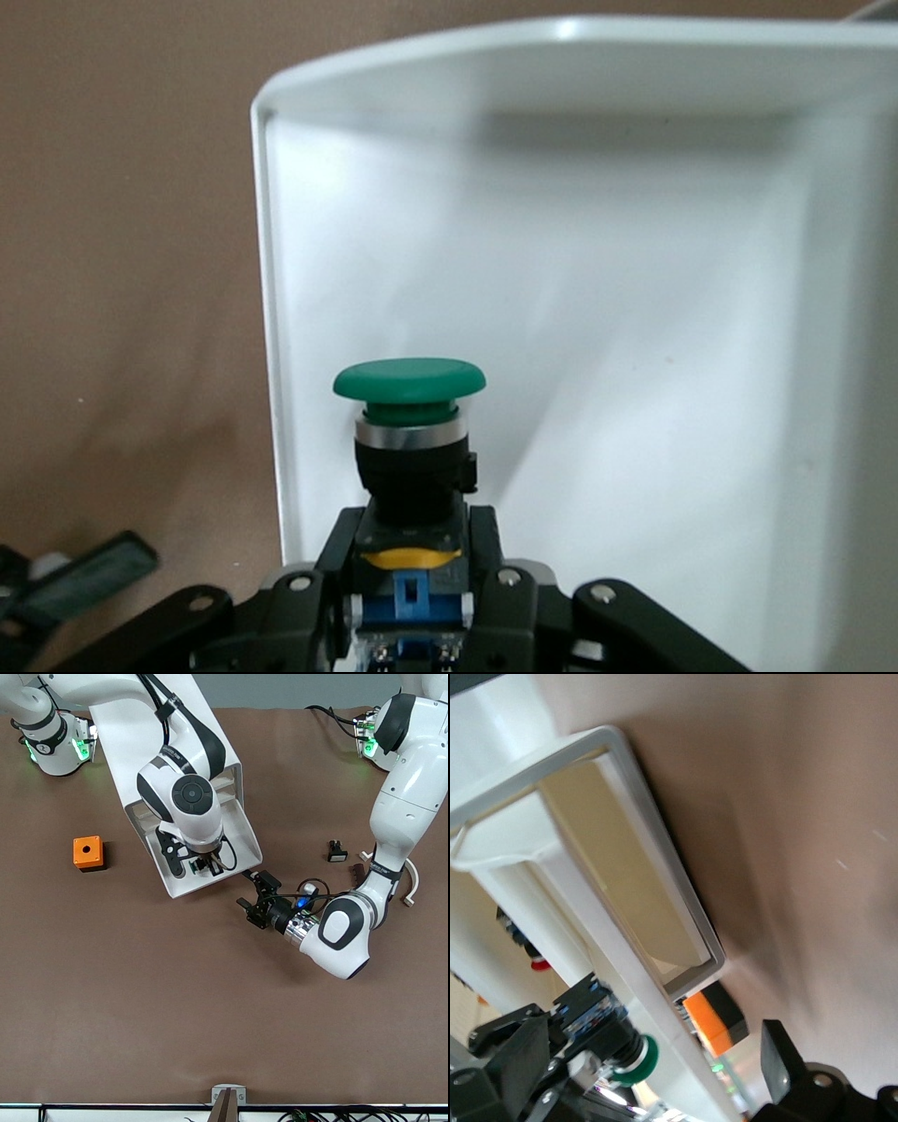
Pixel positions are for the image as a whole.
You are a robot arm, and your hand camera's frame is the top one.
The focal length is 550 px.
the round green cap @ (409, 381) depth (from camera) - 12.1 centimeters.
